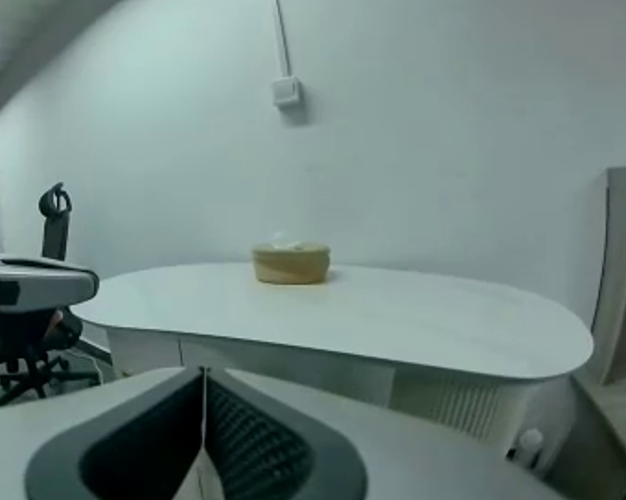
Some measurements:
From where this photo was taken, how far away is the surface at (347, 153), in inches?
34.9 inches.
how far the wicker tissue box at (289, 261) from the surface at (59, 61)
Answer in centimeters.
202.7 centimeters.
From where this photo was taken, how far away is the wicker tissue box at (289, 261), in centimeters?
74.1 centimeters.
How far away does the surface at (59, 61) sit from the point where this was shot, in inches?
42.3 inches.
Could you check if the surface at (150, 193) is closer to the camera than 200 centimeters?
Yep.
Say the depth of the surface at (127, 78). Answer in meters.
0.991 meters.
